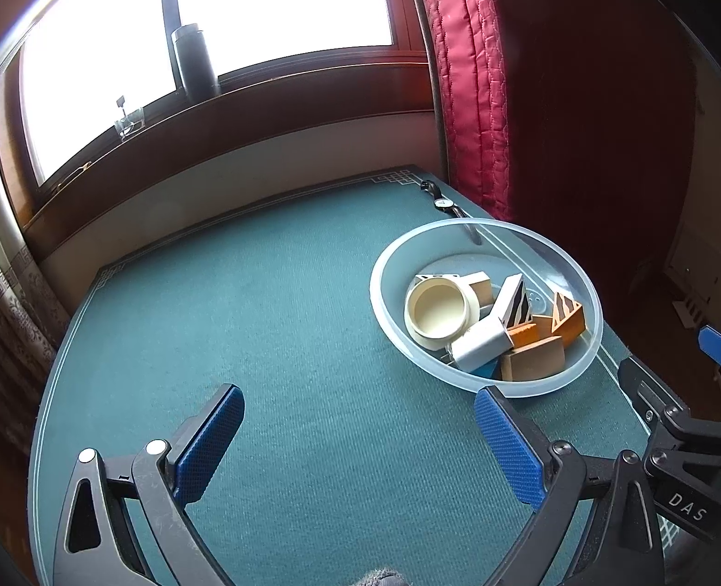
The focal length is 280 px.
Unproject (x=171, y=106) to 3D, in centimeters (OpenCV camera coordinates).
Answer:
(-37.3, -37.7, 38.1)

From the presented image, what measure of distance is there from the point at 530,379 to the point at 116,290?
612 millimetres

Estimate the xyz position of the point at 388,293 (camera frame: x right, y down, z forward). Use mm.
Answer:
(26, 0, 265)

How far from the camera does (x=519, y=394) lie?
15.6 centimetres

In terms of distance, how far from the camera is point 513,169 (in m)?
0.330

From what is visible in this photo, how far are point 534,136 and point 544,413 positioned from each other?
0.348 metres

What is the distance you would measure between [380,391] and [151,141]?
557mm

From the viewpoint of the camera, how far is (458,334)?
208 millimetres

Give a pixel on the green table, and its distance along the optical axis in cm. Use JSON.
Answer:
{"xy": [265, 315], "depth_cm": 28.9}

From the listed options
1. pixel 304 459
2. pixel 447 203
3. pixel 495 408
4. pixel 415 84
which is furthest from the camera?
pixel 415 84

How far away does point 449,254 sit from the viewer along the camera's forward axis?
0.323 m

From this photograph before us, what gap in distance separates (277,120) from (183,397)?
1.520ft

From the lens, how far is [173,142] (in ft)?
1.258

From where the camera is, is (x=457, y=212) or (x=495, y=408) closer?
(x=495, y=408)

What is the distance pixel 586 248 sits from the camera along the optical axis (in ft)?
1.437

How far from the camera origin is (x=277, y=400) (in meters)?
0.215

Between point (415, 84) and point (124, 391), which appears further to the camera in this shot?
point (415, 84)

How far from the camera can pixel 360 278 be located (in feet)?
1.031
